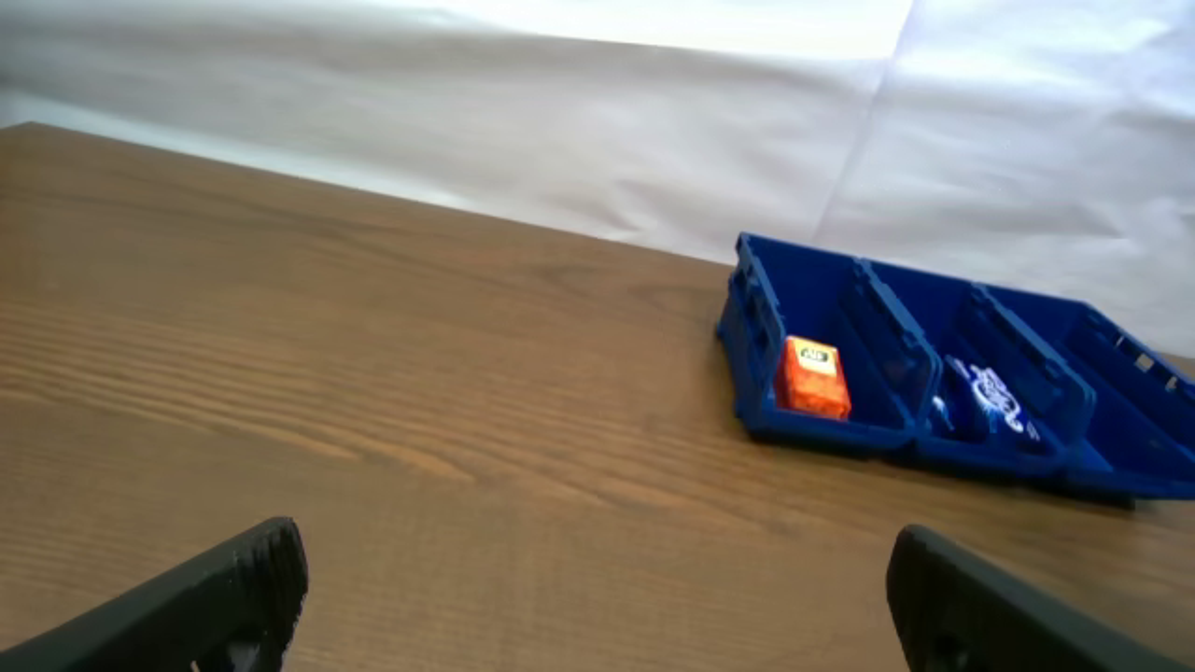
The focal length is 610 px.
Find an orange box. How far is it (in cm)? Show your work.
Location: (811, 379)
Edge pixels: (779, 369), (846, 386)
Size in the image = sqrt((846 - 779)^2 + (386 - 369)^2) = 69 px
Real size ≈ 4.3 cm
Depth = focal length * real size / size in the image = 610 * 4.3 / 69 = 38.0 cm
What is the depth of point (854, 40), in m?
0.498
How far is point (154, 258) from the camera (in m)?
0.440
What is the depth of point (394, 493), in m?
0.304
